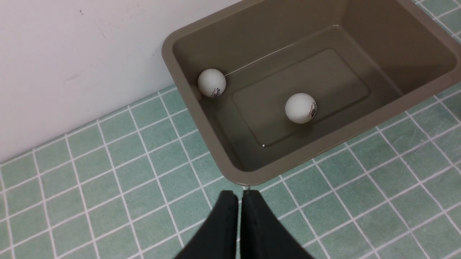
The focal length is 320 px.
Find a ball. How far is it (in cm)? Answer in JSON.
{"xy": [301, 105], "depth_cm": 41.2}
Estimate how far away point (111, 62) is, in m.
0.409
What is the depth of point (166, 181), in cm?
42.2
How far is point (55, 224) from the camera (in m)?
0.408
